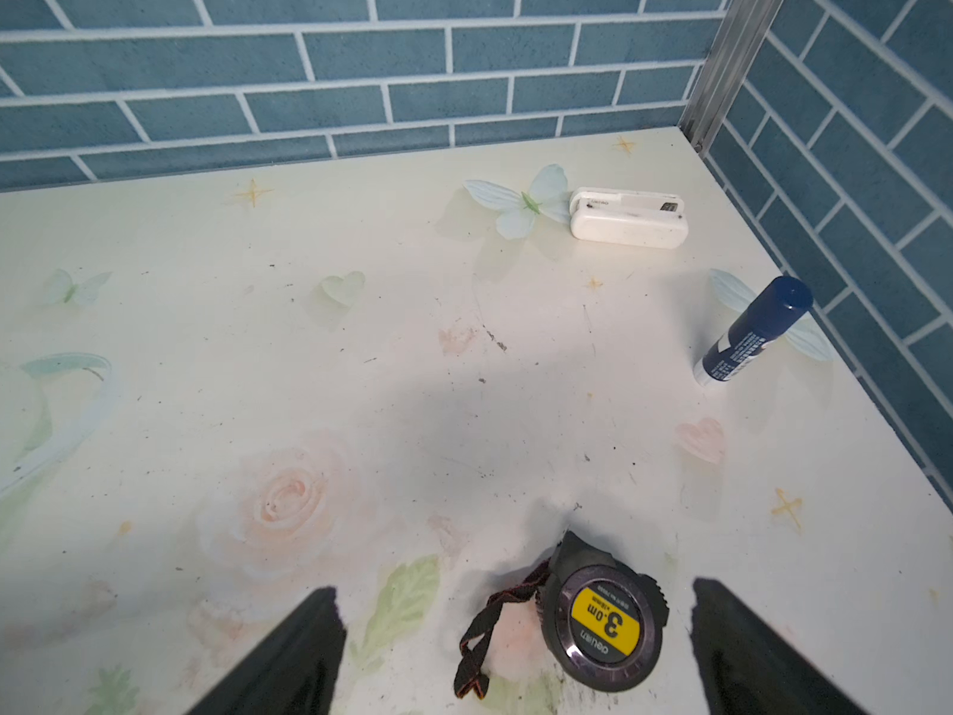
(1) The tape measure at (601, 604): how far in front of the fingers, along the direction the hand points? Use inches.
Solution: Close to 2.8 in.
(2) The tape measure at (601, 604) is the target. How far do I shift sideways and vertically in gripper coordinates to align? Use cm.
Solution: You'd move 4.8 cm right and 10.3 cm down.
